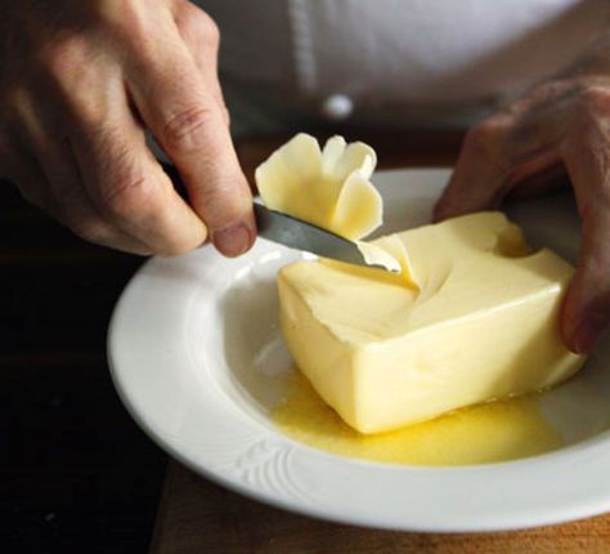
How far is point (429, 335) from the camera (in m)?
0.500
